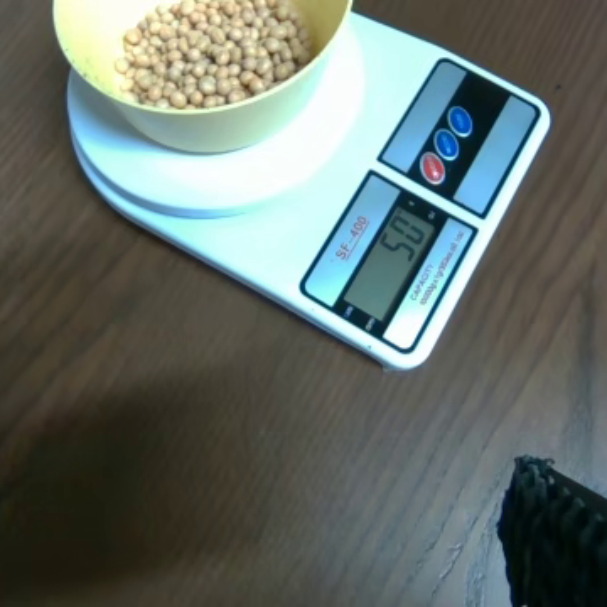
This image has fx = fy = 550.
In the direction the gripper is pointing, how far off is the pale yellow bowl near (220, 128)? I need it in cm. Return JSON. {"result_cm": 15.3}
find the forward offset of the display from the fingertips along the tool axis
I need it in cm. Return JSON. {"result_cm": 16.2}
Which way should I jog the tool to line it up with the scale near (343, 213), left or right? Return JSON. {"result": "right"}
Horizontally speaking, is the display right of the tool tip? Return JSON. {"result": true}
